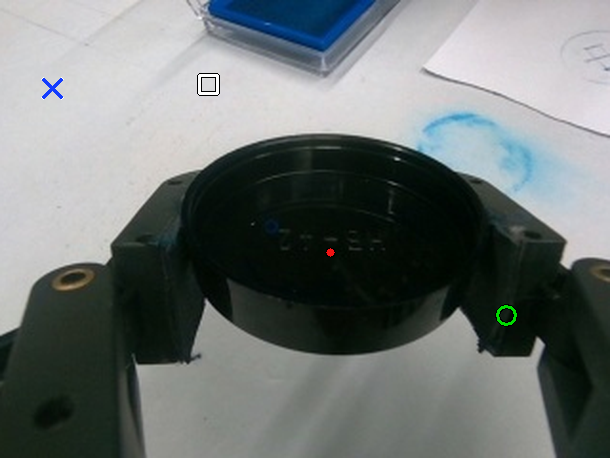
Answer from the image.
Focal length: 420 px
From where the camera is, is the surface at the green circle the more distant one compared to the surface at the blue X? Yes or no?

no

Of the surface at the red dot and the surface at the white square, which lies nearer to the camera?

Measured from the camera, the closer of the surface at the red dot and the surface at the white square is the surface at the red dot.

